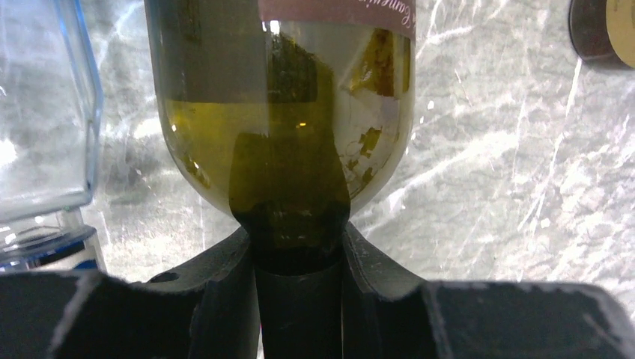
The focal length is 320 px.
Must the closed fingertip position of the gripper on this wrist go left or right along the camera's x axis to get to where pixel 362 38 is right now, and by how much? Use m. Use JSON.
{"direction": "right", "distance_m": 0.018}

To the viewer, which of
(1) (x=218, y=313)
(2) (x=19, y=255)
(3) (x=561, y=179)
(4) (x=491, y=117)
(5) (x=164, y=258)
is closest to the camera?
(1) (x=218, y=313)

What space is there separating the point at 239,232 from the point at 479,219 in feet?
0.558

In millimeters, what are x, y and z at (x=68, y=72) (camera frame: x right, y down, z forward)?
(-113, -50, 146)

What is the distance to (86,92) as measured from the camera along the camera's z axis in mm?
149

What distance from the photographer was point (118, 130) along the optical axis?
0.511 ft

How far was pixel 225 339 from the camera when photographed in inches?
3.04

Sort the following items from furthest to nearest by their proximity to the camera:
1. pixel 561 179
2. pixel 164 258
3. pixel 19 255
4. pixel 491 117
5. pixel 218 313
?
pixel 561 179
pixel 491 117
pixel 164 258
pixel 19 255
pixel 218 313

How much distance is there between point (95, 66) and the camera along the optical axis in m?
0.148

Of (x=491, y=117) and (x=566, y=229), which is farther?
(x=566, y=229)

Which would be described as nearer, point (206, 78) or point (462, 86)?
point (206, 78)

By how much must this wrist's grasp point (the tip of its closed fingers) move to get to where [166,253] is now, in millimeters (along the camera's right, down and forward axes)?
(-75, 22, 25)

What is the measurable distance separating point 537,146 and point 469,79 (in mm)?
70

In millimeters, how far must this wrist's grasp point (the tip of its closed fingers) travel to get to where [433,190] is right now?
96

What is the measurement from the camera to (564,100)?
209 millimetres

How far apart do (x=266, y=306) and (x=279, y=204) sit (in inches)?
1.51

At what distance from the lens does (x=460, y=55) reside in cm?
18.6

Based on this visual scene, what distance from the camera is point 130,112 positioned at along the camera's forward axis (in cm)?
15.5

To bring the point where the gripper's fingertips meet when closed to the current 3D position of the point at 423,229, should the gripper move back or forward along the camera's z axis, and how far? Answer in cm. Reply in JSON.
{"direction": "forward", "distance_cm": 5.7}

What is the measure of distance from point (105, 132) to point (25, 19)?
5.4cm

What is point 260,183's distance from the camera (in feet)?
0.297

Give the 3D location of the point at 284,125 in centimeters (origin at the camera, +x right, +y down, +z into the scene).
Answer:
(-0.8, -1.5, 8.5)

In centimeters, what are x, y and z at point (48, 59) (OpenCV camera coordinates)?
(-12.0, -5.5, 14.3)

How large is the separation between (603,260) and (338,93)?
286mm

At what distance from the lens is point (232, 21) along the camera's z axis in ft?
0.251

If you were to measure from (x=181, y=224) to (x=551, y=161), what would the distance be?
23.9 cm

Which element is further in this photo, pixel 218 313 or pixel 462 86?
pixel 462 86
